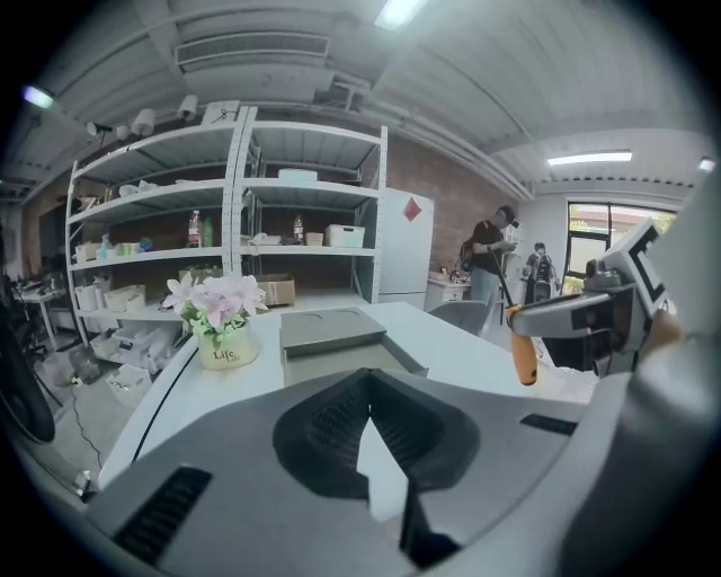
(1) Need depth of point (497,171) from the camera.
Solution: The camera is 205.1 centimeters from point (497,171).
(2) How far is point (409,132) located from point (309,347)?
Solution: About 238.0 centimeters.
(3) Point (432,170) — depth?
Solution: I'd say 194.7 centimeters.
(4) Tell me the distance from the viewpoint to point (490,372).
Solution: I'd say 30.1 centimeters.
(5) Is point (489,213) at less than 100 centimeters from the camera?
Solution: nope
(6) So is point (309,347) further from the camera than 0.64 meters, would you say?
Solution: nope
